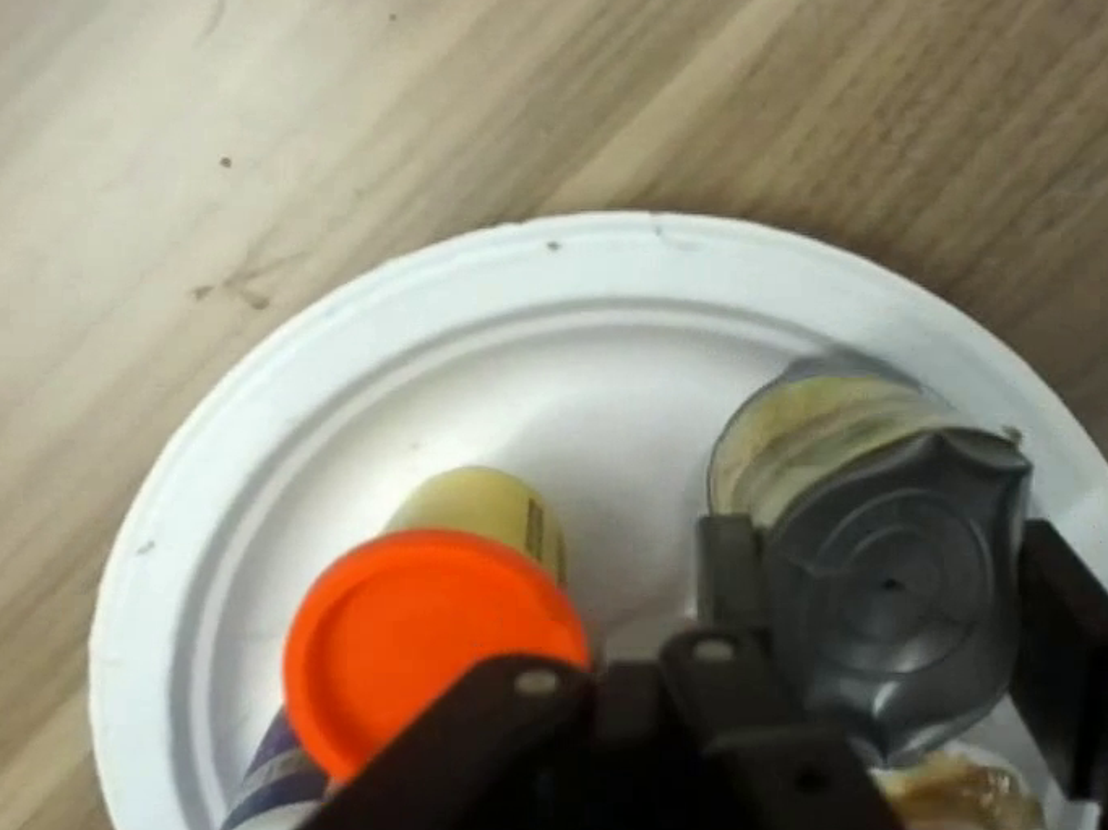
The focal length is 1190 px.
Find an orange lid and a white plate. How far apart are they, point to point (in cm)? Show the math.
Orange lid: at (432, 602), depth ~ 19.5 cm
White plate: at (554, 347), depth ~ 23.0 cm
Gap in the image plane ~ 4.7 cm
Depth gap = 23.0 - 19.5 = 3.5 cm
Distance = sqrt(gap in the image plane**2 + depth gap**2) = sqrt(4.7**2 + 3.5**2) = 5.9 cm
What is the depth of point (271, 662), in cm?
25.1
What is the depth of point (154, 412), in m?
0.24
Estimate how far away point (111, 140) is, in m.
0.23
